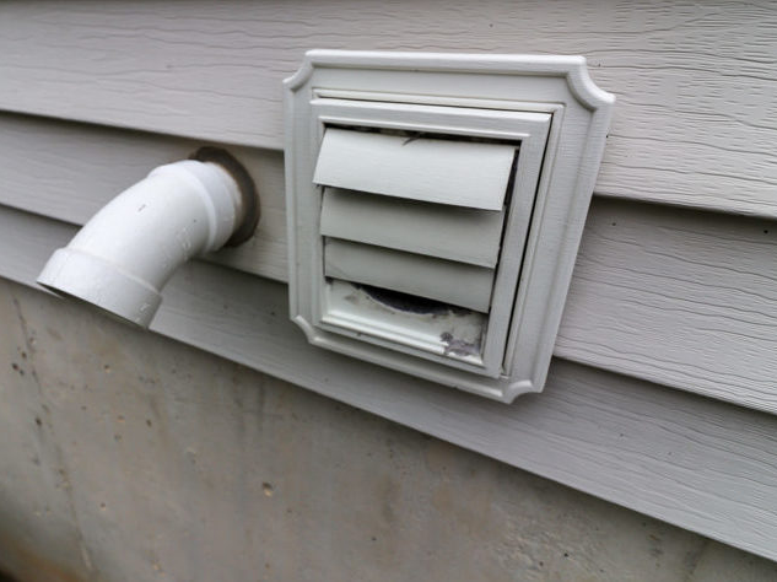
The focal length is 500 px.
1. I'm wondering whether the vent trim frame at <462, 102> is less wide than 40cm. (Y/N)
Y
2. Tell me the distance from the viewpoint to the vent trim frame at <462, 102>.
Roughly 26.4cm
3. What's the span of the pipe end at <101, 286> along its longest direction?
Roughly 6.8cm
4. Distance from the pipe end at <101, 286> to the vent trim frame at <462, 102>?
Roughly 22.3cm
